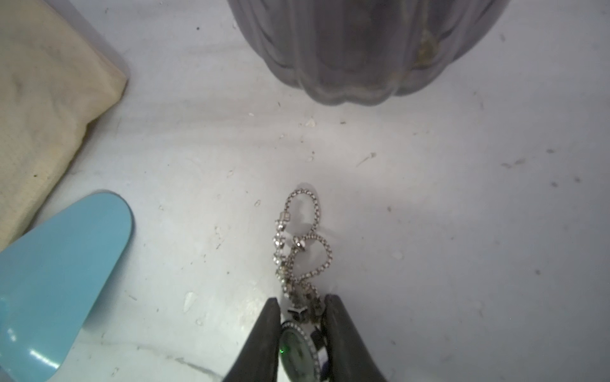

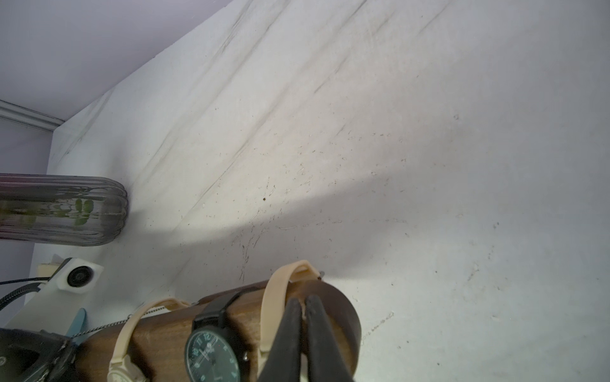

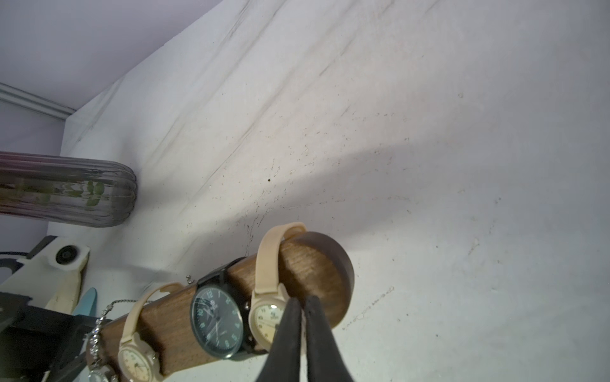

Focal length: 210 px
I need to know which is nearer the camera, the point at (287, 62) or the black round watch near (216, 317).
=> the black round watch near (216, 317)
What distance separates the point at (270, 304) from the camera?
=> approximately 11.0cm
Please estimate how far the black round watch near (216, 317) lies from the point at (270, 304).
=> approximately 4.0cm
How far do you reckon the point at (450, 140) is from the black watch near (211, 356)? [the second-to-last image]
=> approximately 21.0cm
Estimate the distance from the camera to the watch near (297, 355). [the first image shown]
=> approximately 8.0cm
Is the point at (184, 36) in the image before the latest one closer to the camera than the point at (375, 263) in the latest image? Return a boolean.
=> false
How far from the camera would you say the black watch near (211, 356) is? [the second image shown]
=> approximately 11.7cm
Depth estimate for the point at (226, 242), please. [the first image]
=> approximately 11.1cm
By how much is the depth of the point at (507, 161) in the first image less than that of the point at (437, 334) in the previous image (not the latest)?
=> 6.4cm
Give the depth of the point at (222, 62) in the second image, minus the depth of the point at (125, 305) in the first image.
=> 18.1cm
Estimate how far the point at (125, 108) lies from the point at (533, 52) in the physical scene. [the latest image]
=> approximately 59.4cm
